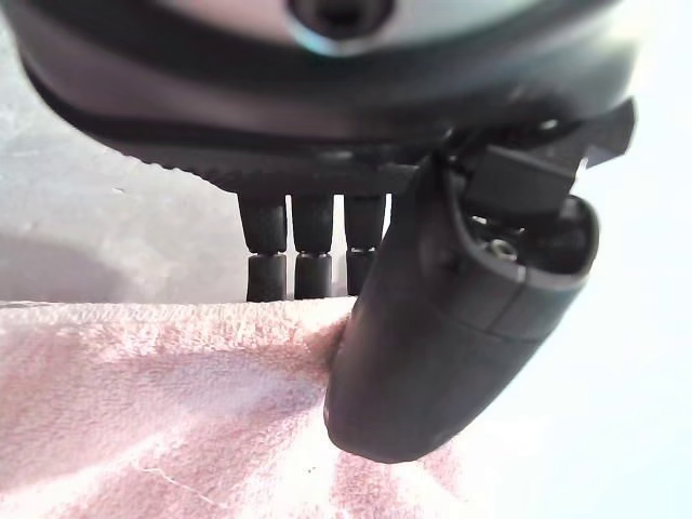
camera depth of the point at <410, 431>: 0.08m
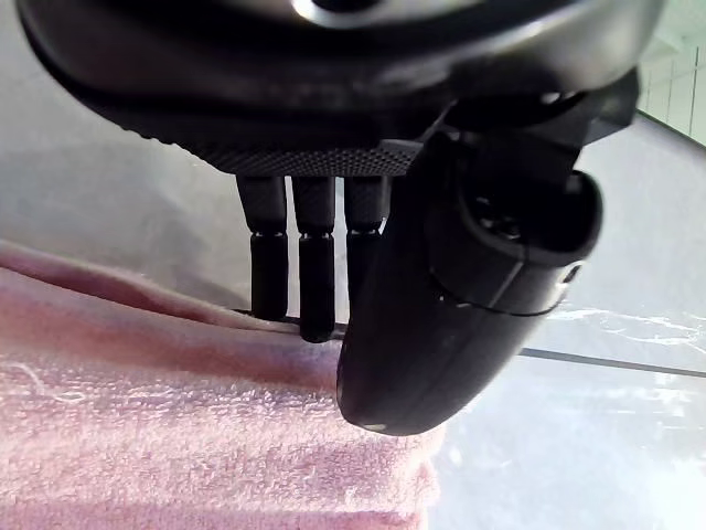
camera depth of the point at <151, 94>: 0.05m
